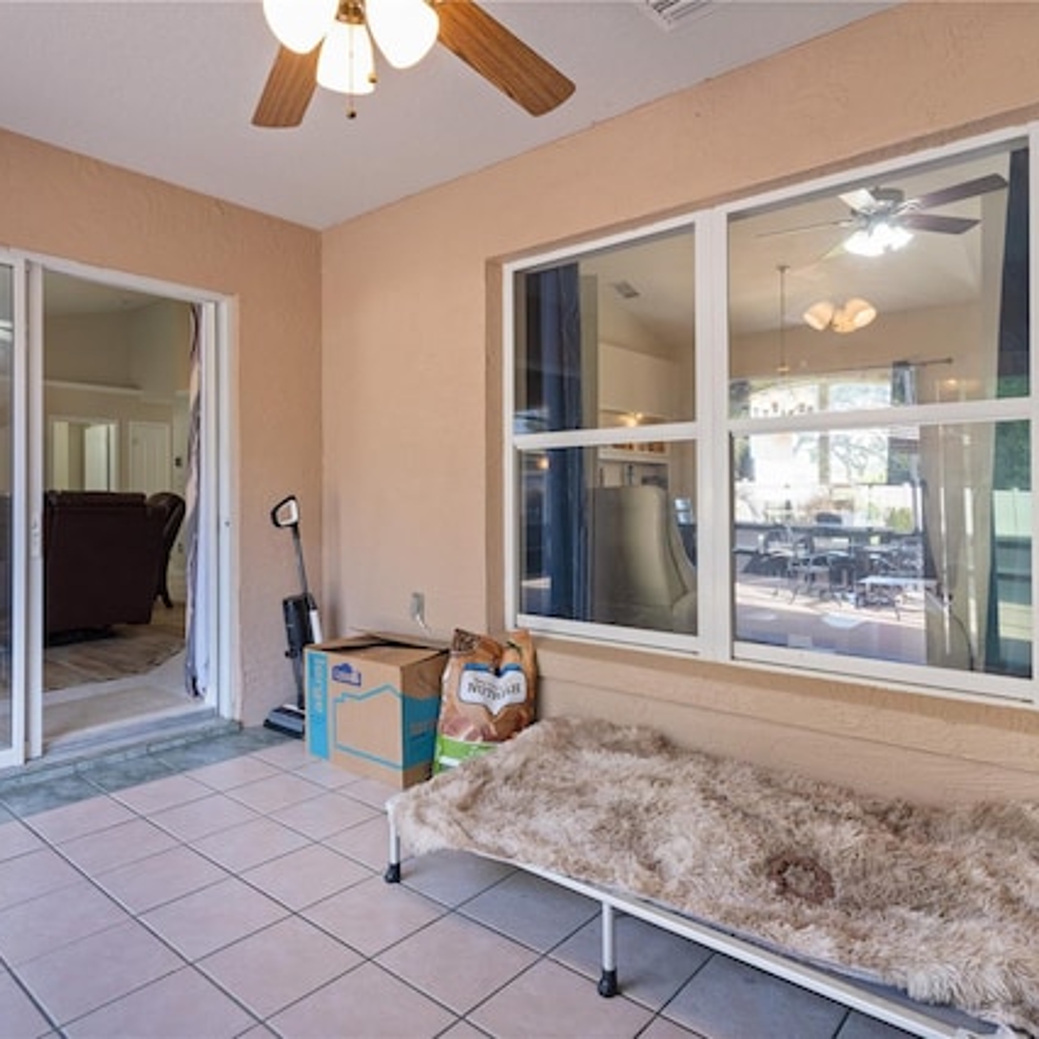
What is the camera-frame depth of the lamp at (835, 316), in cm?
256.3
